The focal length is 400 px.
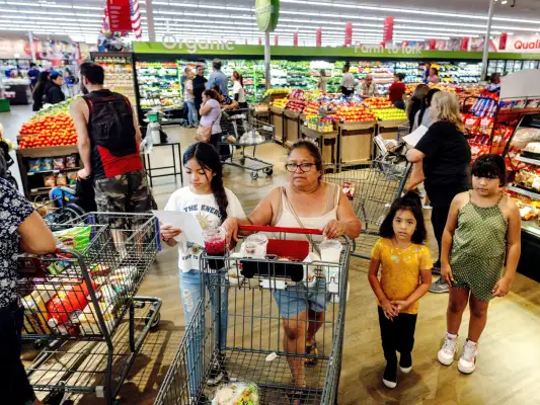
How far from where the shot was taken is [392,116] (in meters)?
7.76

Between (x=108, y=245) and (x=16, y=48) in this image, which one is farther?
(x=16, y=48)

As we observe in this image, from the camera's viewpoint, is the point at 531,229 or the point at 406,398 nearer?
the point at 406,398

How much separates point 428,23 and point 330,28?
19.1ft

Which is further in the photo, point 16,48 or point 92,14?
point 16,48

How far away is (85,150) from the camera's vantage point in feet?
11.2

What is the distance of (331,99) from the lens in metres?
8.21

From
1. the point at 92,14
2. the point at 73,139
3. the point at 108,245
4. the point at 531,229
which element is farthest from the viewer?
the point at 92,14

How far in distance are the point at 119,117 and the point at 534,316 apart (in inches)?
146

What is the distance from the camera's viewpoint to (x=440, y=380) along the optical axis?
2493 millimetres

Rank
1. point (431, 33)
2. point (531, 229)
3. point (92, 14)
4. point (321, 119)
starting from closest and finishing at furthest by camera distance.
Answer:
point (531, 229), point (321, 119), point (92, 14), point (431, 33)

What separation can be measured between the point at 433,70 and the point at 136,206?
941 cm

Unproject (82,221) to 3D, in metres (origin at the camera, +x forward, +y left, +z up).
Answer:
(2.68, 1.23, -0.12)

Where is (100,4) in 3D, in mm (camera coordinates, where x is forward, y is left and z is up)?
(16538, 6886, 8072)

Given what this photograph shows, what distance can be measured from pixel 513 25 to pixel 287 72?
17.0m

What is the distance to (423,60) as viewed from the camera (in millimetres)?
15918

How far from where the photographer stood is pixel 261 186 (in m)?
6.55

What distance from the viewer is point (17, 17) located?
2141cm

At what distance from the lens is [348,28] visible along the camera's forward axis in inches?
715

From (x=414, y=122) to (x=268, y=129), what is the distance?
9.10 ft

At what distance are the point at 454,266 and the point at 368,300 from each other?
101 cm

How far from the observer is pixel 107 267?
2.18 m

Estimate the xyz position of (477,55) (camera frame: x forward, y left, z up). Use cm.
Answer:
(1692, -890, 632)
